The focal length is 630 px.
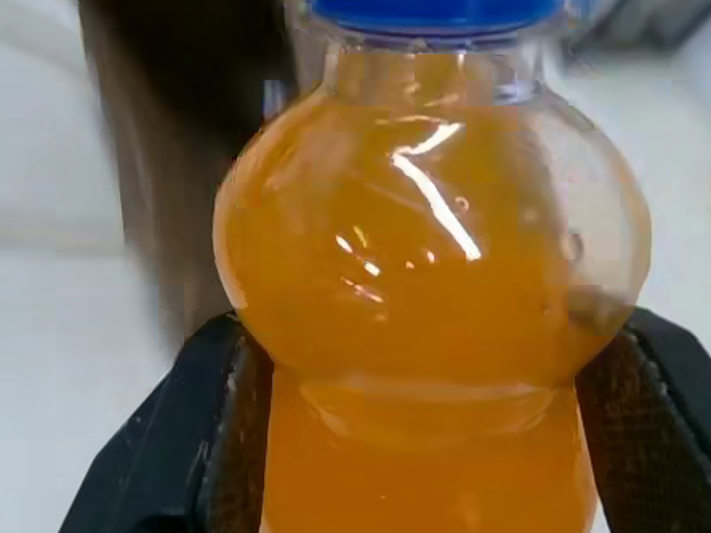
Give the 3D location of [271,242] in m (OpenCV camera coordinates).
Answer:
(-0.010, -0.003, 0.078)

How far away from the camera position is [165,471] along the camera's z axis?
62 mm

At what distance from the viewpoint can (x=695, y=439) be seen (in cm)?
6.4

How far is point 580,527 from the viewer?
0.09m

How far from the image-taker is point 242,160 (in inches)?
3.35

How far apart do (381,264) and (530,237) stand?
1.7 cm

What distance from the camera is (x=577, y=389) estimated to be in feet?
0.30

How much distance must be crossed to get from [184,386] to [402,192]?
0.03 metres

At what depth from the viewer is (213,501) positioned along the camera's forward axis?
0.207 feet

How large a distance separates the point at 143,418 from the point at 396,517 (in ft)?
0.12

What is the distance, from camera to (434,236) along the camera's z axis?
0.237 ft

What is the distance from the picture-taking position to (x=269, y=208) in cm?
7.8

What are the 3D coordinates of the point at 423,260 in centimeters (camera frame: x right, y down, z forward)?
(0.8, -0.1, 7.2)

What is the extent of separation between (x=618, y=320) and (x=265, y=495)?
0.177 ft

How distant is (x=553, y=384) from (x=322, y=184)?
3.8 cm

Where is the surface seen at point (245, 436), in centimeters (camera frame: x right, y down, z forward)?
(-1.3, 2.0, 7.6)

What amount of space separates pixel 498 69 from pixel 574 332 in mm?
32

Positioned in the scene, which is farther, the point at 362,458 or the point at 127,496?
the point at 362,458

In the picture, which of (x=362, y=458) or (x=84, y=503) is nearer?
(x=84, y=503)

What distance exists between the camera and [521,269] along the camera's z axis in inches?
2.85
